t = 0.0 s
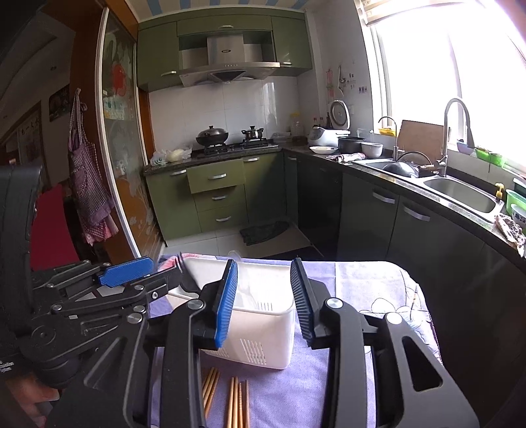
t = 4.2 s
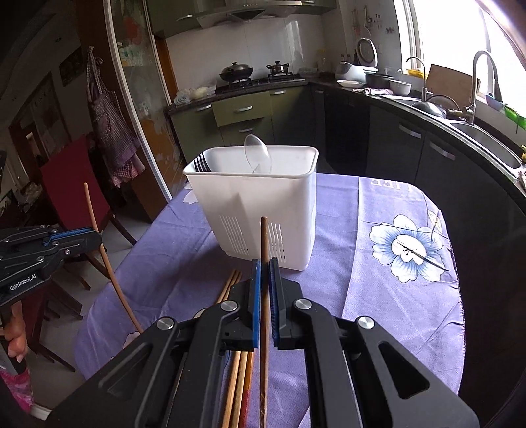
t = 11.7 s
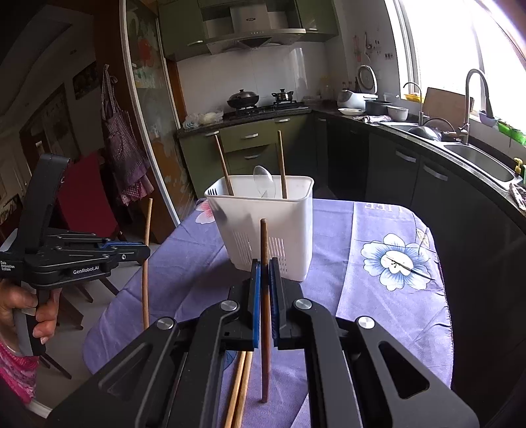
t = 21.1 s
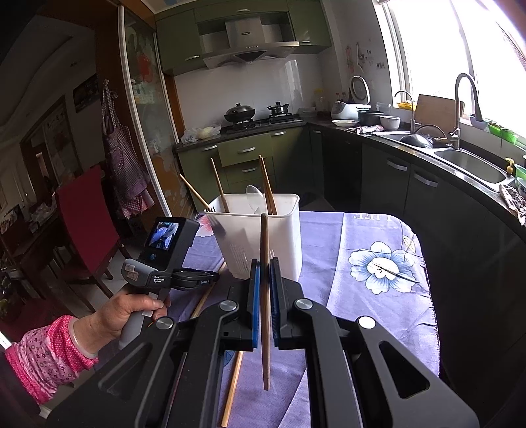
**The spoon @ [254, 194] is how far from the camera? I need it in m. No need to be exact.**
0.3

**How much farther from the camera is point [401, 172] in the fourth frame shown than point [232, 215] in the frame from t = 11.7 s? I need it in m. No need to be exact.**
0.5

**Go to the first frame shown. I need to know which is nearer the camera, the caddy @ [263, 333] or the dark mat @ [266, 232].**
caddy

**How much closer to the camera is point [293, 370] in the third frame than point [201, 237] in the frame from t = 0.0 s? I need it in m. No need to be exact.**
1.8

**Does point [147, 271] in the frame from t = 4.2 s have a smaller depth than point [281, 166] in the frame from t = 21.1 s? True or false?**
true

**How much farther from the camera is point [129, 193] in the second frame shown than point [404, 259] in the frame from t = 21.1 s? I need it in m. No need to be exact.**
1.6

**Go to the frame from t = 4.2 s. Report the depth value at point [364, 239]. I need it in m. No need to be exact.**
0.3

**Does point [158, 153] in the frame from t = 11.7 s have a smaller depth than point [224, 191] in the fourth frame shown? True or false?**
true

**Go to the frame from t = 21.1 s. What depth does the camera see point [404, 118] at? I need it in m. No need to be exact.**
1.1

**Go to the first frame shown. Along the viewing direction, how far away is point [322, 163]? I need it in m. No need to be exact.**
1.2

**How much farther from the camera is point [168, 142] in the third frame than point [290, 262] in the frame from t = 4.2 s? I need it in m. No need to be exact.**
1.3

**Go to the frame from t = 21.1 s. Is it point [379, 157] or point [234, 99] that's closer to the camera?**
point [379, 157]

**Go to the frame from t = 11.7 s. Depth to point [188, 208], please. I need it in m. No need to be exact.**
1.8

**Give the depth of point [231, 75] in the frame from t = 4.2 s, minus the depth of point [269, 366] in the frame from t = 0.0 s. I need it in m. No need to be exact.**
1.3

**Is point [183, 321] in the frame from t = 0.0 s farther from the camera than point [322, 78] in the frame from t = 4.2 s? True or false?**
false

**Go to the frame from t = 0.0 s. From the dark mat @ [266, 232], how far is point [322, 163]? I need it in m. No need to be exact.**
1.0

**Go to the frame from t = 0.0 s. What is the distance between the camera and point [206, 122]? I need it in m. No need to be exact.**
2.0

